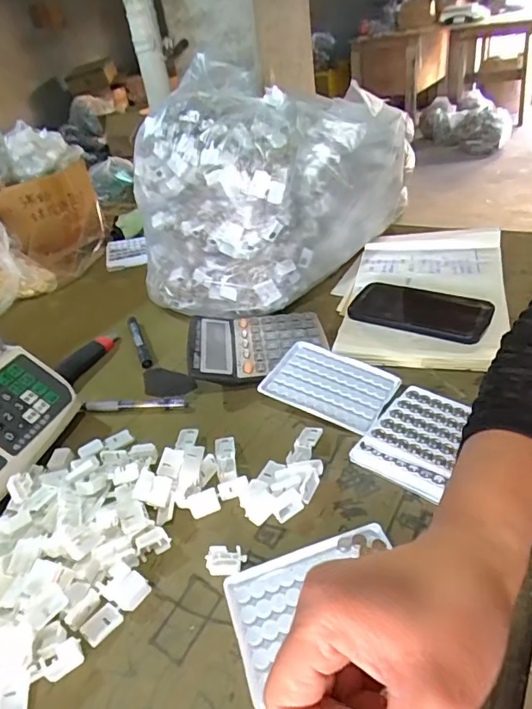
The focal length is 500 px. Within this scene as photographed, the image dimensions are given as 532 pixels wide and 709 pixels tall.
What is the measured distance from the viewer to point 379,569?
212 mm

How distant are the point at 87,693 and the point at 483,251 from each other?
0.694 metres

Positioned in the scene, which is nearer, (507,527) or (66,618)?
(507,527)

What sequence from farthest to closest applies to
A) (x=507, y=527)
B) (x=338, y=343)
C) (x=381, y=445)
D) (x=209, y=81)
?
(x=209, y=81) → (x=338, y=343) → (x=381, y=445) → (x=507, y=527)

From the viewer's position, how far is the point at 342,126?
58.4cm

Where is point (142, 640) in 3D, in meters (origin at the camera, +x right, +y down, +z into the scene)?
(-0.089, 0.206, 0.360)

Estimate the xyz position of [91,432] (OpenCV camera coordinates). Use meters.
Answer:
(-0.193, 0.086, 0.553)

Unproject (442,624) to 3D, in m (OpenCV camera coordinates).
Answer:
(0.067, 0.102, 0.190)

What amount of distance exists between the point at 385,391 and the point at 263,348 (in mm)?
156

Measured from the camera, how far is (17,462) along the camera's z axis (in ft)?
1.619

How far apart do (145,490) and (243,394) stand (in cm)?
16.4

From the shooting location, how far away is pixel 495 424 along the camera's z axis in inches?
11.07

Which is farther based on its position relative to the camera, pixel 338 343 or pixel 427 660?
pixel 338 343

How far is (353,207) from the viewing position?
67.3 cm

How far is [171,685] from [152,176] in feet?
1.760

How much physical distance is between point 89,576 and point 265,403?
0.238 m

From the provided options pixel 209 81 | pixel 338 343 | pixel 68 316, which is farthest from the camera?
pixel 68 316

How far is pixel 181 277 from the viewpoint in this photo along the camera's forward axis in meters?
0.681

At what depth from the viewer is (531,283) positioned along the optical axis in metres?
0.674

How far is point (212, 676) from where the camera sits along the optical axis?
1.098 ft

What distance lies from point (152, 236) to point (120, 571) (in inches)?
18.32

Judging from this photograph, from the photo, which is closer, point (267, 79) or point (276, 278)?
point (276, 278)

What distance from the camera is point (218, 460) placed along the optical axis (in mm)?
480
